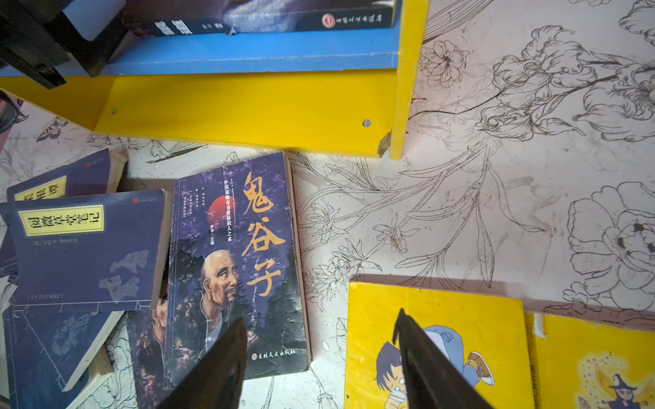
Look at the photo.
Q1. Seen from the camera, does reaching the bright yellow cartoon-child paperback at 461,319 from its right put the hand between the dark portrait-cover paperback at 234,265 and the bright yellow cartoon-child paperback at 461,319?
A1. no

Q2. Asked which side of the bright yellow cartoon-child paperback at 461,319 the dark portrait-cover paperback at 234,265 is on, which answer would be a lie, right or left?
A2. right

